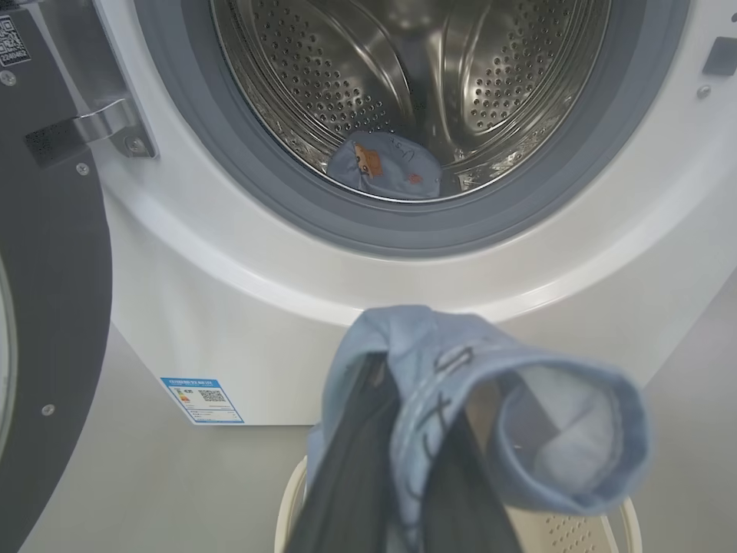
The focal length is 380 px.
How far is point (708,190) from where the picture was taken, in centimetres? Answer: 24.7 cm.
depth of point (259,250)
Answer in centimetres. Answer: 33.6 cm.
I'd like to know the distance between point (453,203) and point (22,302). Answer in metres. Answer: 0.290 m.
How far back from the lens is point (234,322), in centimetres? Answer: 37.1 cm.
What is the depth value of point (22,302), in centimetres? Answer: 20.3 cm.
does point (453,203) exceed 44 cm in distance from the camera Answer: No.
